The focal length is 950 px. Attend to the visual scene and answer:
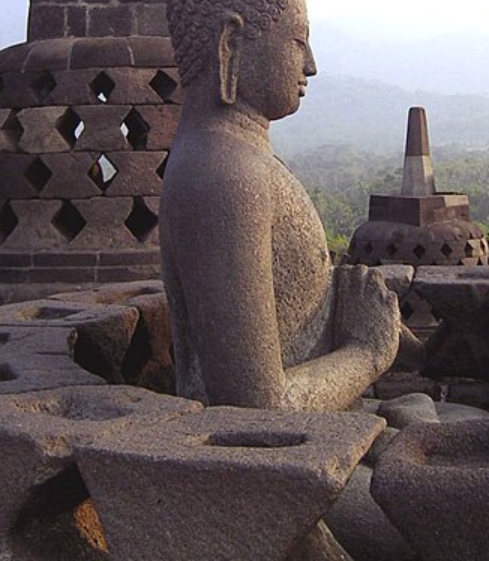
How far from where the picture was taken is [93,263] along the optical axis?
17.7 ft

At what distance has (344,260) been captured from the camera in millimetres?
10743

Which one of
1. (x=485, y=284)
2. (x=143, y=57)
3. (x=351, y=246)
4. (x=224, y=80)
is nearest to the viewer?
(x=224, y=80)

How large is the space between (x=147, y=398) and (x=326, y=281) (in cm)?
70

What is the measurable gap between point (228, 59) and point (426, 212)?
27.7 feet

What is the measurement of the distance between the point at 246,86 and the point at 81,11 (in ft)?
11.9

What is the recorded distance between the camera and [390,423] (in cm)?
271

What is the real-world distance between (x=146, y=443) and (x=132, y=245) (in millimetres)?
3812

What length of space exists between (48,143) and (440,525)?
4.39 m

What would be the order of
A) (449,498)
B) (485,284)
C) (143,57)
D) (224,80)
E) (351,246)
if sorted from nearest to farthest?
(449,498), (224,80), (485,284), (143,57), (351,246)

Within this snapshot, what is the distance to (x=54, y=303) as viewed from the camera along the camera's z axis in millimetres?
3619

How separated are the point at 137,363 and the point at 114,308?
0.22 meters

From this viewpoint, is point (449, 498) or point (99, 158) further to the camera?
point (99, 158)

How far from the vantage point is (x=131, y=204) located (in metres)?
5.52

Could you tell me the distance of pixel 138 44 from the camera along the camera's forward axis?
550 centimetres

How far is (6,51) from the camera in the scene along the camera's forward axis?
5.85 meters

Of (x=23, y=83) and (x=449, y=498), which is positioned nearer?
(x=449, y=498)

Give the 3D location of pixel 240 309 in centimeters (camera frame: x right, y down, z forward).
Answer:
(-1, 7, 218)

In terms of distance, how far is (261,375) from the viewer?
86.9 inches

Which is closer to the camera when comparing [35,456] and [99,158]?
[35,456]

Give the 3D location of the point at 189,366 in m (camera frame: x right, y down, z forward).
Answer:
(-0.14, 0.21, 2.41)

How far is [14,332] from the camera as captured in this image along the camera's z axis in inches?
120

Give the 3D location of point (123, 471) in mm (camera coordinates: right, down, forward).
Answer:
(-205, 325, 1662)
